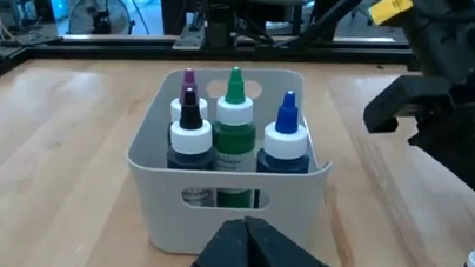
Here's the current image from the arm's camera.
**Forward distance along the tool axis, fingertips to the white bin located at (231, 186) (centimetres)? Round it. Digits only.**
13

